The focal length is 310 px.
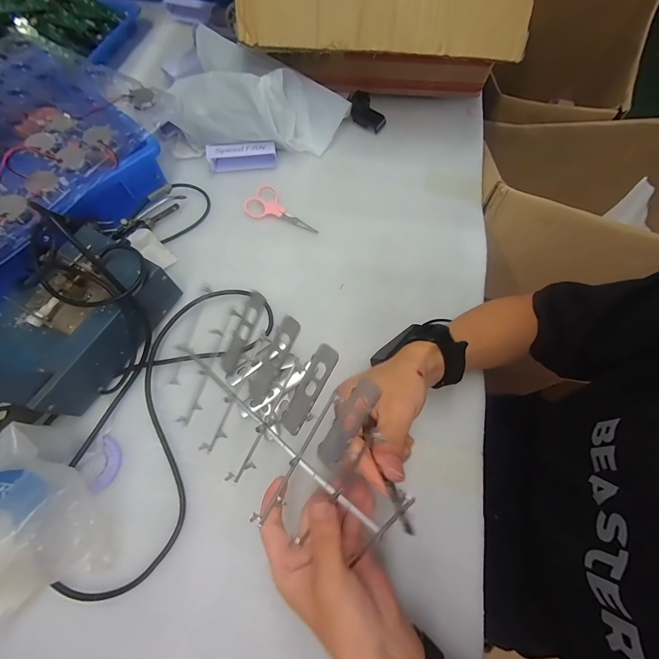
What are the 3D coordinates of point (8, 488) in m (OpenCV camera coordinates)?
(-0.292, 0.144, 0.285)

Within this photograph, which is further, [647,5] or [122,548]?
[647,5]

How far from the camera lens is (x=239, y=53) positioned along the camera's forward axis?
46.3 cm

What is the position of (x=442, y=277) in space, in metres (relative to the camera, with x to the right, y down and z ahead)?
(0.154, -0.071, 0.428)

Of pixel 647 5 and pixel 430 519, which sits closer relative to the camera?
pixel 430 519

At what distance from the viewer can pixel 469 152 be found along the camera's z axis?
1.660 feet

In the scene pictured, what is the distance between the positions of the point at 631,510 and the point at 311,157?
0.548 m

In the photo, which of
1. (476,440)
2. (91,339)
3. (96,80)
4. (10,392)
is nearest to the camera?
(10,392)

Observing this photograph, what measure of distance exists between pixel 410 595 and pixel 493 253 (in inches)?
18.04

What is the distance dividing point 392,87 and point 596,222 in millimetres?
380

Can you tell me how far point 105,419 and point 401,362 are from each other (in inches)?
12.96

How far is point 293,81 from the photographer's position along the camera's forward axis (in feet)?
1.479

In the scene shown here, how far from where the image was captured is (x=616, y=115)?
557 mm

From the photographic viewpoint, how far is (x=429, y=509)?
333 millimetres

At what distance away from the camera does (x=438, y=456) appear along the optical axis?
0.351 metres

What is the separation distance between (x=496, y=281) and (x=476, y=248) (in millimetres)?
105

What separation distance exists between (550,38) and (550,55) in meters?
0.056

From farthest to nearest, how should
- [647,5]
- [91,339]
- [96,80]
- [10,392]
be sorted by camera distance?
1. [647,5]
2. [96,80]
3. [91,339]
4. [10,392]

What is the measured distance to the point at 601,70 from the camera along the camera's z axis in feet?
2.798

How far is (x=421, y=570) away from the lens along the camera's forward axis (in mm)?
310

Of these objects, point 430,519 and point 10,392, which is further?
point 430,519

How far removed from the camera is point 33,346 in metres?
0.313

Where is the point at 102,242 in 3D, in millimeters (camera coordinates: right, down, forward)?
(-257, -98, 354)
